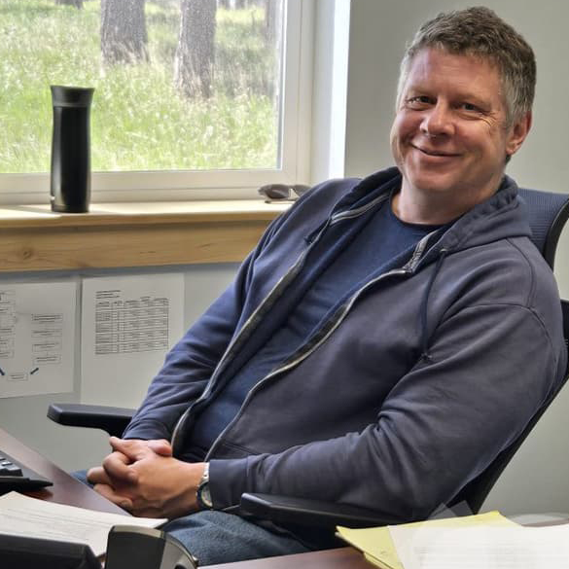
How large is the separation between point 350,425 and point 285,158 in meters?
1.29

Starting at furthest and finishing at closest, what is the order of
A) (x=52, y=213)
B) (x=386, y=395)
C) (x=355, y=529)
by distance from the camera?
(x=52, y=213) > (x=386, y=395) > (x=355, y=529)

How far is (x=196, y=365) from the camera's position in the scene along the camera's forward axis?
213cm

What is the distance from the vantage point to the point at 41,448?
2.66m

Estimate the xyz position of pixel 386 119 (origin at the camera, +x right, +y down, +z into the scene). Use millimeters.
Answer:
(255, -412, 2894)

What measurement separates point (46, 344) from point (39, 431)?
0.20 meters

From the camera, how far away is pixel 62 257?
2.58m

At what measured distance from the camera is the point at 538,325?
1.74m

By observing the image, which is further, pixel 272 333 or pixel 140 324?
pixel 140 324

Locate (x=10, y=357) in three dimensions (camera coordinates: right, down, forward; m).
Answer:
(-0.60, 0.16, 2.59)

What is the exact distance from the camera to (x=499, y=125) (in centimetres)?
193

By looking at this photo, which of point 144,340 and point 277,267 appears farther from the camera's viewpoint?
point 144,340

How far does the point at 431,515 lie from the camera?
1.71 meters

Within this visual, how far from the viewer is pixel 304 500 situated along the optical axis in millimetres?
1585

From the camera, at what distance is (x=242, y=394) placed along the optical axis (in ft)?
6.46

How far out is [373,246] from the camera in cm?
202

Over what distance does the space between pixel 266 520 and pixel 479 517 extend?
0.38m

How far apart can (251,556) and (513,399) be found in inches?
17.3

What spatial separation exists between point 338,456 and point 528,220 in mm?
582

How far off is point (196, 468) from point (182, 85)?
1.33m

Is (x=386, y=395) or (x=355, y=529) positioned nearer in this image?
(x=355, y=529)

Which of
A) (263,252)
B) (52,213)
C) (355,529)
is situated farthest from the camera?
(52,213)

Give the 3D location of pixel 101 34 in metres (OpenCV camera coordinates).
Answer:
(-0.43, -0.59, 2.73)
